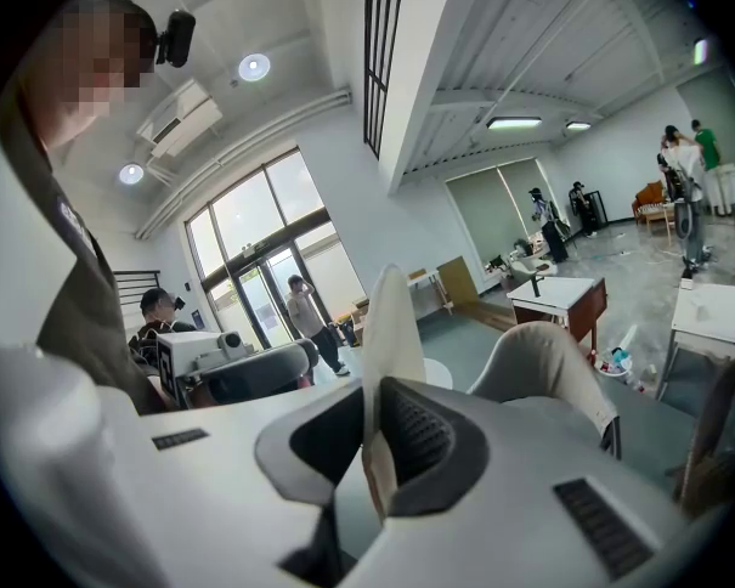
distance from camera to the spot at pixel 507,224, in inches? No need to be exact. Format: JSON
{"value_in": 137}
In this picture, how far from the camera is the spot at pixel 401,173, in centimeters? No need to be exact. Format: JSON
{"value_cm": 251}
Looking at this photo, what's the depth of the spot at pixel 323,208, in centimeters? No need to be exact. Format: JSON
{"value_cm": 345}
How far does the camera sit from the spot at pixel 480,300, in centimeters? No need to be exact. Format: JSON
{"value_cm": 318}
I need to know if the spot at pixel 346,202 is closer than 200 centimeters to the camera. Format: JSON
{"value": false}
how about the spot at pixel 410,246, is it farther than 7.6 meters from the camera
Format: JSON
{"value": false}
